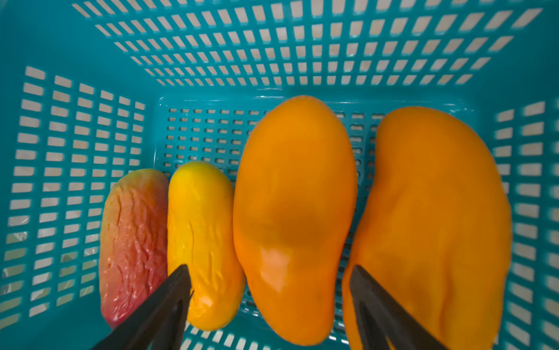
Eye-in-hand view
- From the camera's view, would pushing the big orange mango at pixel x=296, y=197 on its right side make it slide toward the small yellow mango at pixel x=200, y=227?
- Yes
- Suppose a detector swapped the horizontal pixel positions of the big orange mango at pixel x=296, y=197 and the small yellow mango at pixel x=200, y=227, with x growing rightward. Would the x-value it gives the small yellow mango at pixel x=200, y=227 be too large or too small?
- Too large
